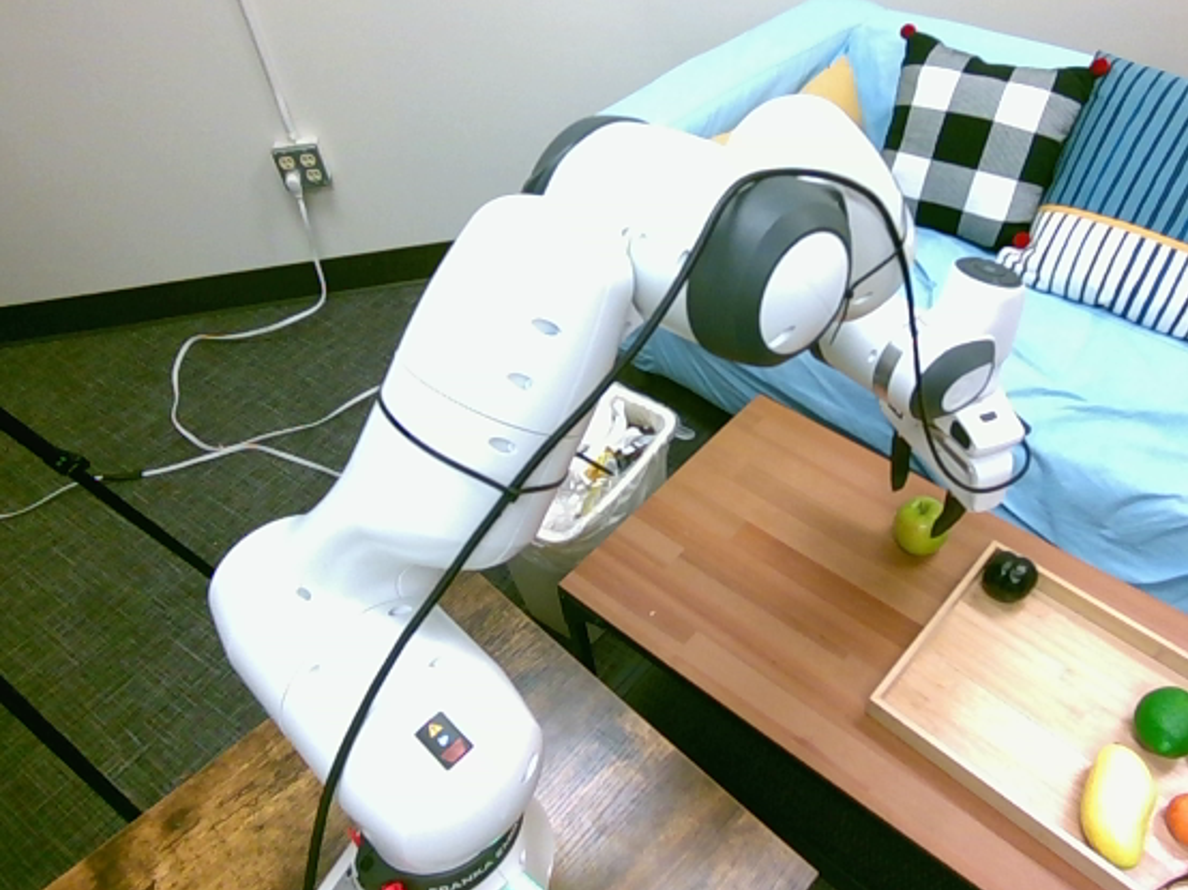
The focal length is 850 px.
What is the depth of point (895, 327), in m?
0.823
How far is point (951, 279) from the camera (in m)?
0.838
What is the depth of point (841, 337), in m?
0.852
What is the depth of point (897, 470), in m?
1.076
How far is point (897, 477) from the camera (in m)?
1.080
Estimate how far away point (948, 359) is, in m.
0.794
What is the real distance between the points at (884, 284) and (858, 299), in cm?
2.1
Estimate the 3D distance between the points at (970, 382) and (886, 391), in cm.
7.9
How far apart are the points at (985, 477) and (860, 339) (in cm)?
20.9
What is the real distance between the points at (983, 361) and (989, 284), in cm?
7.5
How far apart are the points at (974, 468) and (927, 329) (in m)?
0.177
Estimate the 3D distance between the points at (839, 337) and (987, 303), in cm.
14.3
